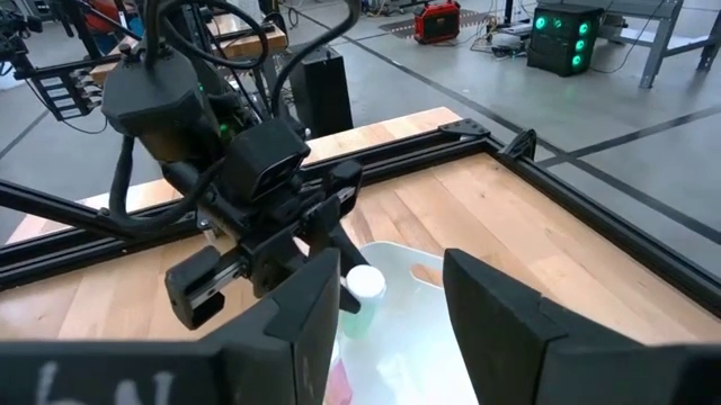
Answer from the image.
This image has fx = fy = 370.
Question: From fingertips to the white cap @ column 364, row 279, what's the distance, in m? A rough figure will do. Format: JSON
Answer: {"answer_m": 0.16}

